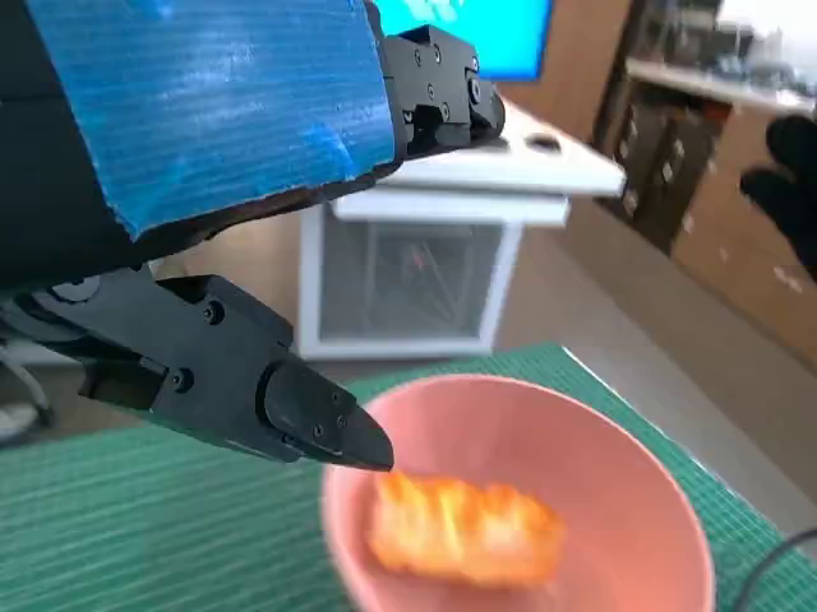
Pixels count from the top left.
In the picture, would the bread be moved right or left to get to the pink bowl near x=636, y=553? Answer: Right.
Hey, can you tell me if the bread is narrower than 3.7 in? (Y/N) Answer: Y.
